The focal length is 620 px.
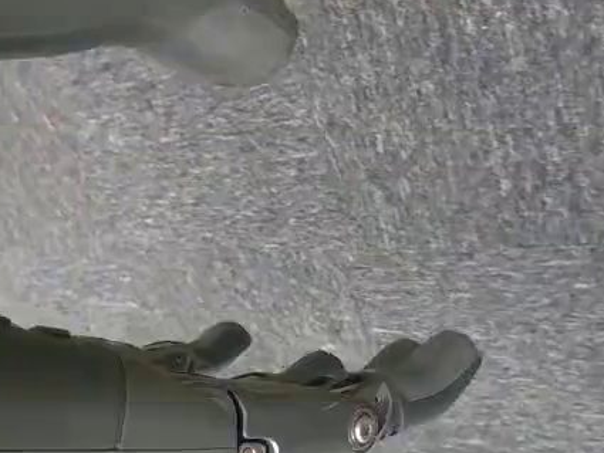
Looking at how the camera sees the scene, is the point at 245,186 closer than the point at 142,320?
Yes

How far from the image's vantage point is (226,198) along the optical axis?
2.847 ft

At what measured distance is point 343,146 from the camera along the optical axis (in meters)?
0.72

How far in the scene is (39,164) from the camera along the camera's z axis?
3.607 ft

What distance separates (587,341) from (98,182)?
767 mm

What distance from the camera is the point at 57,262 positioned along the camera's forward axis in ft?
3.97

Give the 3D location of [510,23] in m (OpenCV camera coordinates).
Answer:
(0.189, -0.183, 0.566)

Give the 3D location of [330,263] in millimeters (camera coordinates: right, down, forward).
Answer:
(37, 50, 809)

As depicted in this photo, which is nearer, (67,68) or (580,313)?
(580,313)

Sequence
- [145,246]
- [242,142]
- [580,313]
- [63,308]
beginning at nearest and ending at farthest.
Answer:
[580,313] < [242,142] < [145,246] < [63,308]

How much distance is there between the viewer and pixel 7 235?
4.189ft

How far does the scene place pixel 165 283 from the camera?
1.04 metres

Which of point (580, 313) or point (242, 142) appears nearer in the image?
point (580, 313)

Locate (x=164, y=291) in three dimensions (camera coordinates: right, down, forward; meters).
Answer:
(-0.236, 0.113, 1.050)

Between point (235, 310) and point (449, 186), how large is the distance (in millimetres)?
432

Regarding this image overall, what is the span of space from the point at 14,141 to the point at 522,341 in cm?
91.8

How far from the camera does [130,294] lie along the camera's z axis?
1110 millimetres

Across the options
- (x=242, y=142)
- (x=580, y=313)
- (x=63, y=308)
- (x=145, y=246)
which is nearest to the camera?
(x=580, y=313)

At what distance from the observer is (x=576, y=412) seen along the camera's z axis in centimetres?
69.5

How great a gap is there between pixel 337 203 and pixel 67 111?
49.8 cm

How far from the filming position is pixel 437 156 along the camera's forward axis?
0.66 m

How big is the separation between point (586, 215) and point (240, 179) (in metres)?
0.43

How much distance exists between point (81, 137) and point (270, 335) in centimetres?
43.9
